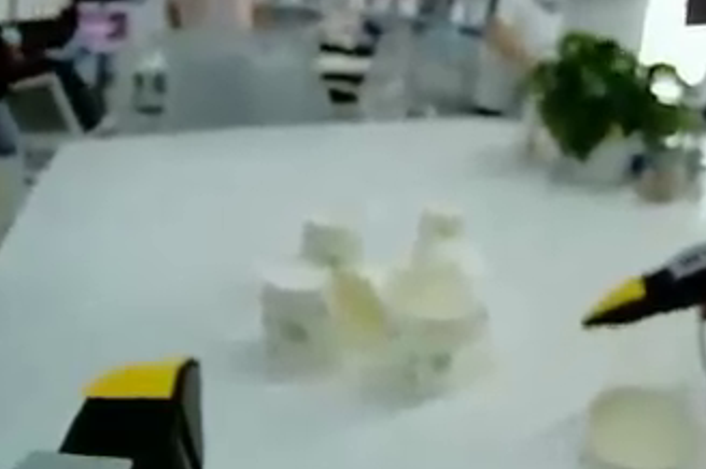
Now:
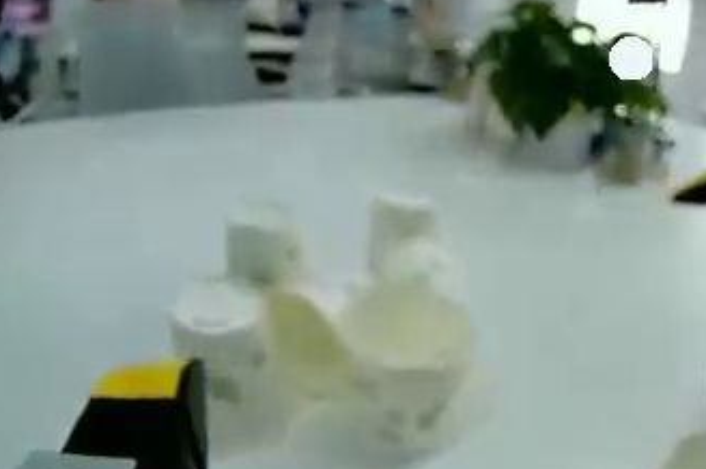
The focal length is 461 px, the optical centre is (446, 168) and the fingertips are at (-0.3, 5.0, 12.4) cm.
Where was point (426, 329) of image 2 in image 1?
[449, 301]
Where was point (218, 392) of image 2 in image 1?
[290, 334]
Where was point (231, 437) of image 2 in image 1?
[295, 369]
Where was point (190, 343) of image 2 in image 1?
[273, 297]
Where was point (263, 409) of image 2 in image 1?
[322, 351]
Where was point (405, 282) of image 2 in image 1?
[439, 268]
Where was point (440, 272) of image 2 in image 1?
[467, 262]
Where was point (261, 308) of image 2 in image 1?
[327, 279]
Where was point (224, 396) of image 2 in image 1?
[294, 338]
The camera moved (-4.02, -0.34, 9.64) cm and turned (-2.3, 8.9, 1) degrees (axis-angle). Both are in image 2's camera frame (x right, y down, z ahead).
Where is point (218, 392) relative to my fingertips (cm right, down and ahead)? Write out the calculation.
Same point in image 1: (290, 334)
Lens distortion: too large to triangulate
Depth by eye ≈ 19.6 cm
Right of the camera ≈ -11.8 cm
Down from the camera ≈ 11.6 cm
Offset = (right, down, depth) - fingertips = (-11.8, 11.6, 19.6) - (-0.3, 5.0, 12.4) = (-11.5, 6.6, 7.2) cm
Between the fingers? no
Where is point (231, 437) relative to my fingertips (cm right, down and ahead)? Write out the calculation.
Same point in image 1: (295, 369)
Lens distortion: too large to triangulate
Depth by eye ≈ 20.8 cm
Right of the camera ≈ -12.2 cm
Down from the camera ≈ 15.3 cm
Offset = (right, down, depth) - fingertips = (-12.2, 15.3, 20.8) - (-0.3, 5.0, 12.4) = (-11.9, 10.3, 8.4) cm
Between the fingers? no
